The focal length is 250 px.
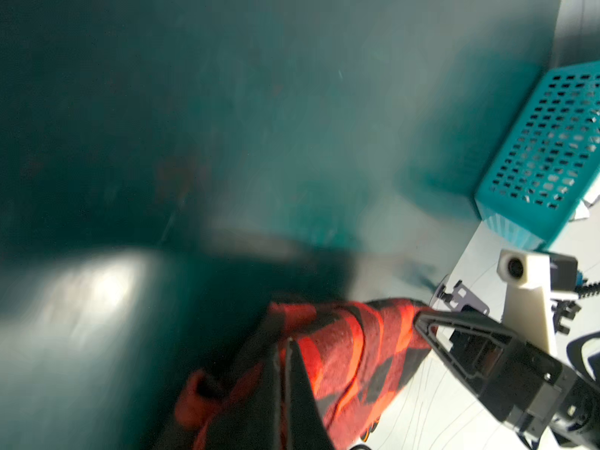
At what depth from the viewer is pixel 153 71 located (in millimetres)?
63

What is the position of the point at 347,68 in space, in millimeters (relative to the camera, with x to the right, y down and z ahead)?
(20, -64, 110)

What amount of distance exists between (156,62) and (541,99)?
1.585 ft

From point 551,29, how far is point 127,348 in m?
0.50

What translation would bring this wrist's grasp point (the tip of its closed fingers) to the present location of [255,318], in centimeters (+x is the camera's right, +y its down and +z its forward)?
(-1.9, 0.2, 5.2)

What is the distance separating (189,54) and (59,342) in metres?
0.09

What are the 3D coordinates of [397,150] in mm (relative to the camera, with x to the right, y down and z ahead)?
(65, -47, 174)

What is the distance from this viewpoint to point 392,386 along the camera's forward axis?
23.9 centimetres

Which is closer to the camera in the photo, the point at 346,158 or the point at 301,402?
the point at 301,402

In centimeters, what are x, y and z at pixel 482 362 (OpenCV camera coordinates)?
(16.6, 11.7, 24.7)

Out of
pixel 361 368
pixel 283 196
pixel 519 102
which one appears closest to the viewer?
pixel 283 196

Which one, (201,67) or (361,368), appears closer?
(201,67)

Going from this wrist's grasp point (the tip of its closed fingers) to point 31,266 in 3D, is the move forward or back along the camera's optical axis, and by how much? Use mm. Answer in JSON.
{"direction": "back", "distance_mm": 32}

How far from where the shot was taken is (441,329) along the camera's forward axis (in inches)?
10.45

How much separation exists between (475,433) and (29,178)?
0.88 m

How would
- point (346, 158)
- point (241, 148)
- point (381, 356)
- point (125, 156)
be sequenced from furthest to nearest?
point (381, 356)
point (346, 158)
point (241, 148)
point (125, 156)

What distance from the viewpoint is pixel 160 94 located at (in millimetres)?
67

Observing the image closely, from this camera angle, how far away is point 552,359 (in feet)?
0.74

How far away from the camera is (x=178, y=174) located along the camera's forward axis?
80 mm

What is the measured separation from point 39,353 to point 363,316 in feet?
0.53

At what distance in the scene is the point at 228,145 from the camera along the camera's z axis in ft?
0.29

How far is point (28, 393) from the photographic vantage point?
0.250 feet

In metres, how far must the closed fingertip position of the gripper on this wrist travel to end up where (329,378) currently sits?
0.06

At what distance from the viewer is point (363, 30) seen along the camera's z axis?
107 mm

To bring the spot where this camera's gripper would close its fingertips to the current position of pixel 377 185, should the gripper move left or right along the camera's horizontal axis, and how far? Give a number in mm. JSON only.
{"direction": "right", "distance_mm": 60}

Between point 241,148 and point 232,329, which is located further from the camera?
point 232,329
